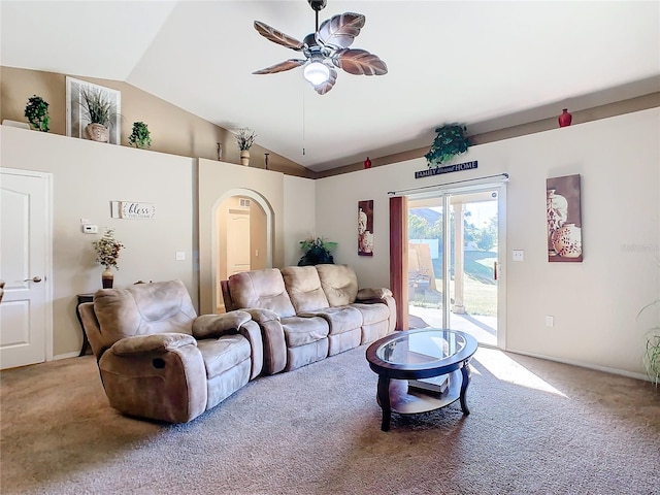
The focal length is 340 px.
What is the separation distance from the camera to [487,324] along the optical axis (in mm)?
4434

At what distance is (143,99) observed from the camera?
15.8 ft

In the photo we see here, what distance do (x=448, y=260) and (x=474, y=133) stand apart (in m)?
1.76

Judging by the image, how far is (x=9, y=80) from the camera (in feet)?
12.6

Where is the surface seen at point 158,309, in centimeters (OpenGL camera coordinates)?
(-152, -55, -299)

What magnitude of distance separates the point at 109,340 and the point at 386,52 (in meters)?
3.56

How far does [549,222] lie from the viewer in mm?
3744

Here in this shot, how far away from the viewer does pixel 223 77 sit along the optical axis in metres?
4.22

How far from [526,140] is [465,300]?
2143mm

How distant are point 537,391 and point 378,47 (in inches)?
138

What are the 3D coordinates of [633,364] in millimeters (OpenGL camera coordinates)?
(2929, -1129, -3256)

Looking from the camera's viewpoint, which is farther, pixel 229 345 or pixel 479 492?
pixel 229 345

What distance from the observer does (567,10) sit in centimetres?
262

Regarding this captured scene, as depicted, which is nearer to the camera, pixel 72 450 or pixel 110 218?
pixel 72 450

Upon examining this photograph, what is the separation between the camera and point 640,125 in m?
3.19

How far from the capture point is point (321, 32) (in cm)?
223

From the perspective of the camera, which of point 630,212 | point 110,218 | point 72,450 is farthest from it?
point 110,218

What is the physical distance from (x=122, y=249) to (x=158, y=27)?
261 cm

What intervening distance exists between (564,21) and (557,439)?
315cm

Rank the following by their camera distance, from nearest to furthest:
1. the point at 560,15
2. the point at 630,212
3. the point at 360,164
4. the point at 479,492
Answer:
the point at 479,492 < the point at 560,15 < the point at 630,212 < the point at 360,164

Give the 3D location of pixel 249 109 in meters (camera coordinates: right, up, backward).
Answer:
(-1.18, 2.01, -4.93)

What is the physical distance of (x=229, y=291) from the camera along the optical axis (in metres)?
3.94

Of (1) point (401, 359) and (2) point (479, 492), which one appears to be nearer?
(2) point (479, 492)
